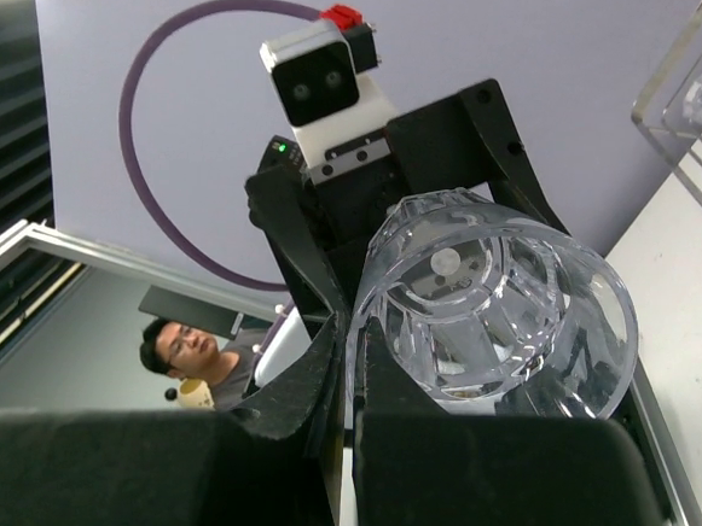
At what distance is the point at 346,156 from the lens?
253 mm

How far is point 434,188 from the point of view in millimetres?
250

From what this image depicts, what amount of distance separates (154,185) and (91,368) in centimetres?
270.4

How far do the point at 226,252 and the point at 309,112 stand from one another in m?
0.596

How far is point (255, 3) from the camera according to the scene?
1.913 feet

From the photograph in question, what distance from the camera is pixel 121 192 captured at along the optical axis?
2.608 feet

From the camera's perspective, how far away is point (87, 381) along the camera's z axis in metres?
2.942

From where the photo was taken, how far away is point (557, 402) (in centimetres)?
17.2

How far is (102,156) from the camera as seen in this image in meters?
0.759

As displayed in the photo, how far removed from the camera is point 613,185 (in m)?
0.644

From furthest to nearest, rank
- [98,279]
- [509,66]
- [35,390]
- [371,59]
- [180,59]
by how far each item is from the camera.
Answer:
[98,279]
[35,390]
[180,59]
[509,66]
[371,59]

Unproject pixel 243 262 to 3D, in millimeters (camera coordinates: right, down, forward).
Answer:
(-183, -1, 821)

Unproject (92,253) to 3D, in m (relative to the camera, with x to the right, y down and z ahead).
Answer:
(-0.458, -0.016, 0.857)

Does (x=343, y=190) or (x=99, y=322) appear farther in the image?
(x=99, y=322)

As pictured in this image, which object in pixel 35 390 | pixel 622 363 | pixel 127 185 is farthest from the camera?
pixel 35 390

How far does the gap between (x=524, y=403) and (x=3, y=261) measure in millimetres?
912

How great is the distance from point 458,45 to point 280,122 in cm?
25.6

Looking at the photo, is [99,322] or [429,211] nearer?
[429,211]

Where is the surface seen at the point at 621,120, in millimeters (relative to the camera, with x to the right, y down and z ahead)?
(349, -185, 592)

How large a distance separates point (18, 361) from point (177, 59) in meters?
3.079

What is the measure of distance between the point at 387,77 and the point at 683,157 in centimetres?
38.5

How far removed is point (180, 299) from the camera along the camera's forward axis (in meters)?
0.980

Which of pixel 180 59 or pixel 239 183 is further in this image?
pixel 239 183
